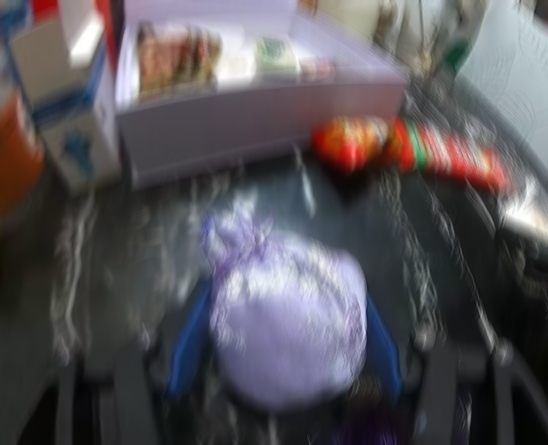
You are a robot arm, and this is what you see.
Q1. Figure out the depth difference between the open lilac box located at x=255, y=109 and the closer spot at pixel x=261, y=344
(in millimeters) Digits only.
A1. 86

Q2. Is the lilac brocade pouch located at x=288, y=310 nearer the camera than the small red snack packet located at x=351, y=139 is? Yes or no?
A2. Yes.

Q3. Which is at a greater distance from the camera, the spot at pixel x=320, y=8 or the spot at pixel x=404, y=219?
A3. spot at pixel x=320, y=8

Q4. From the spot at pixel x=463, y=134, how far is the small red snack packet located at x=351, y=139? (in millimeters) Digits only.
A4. 193

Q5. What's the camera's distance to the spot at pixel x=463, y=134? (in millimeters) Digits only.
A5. 265

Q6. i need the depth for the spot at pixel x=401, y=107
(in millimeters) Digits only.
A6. 276

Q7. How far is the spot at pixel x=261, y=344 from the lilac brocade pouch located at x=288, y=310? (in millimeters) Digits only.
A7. 14

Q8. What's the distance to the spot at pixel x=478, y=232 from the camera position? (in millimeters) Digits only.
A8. 182

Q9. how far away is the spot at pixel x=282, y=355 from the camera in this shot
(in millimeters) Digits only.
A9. 83

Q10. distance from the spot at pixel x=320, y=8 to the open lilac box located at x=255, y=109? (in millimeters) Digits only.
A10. 284

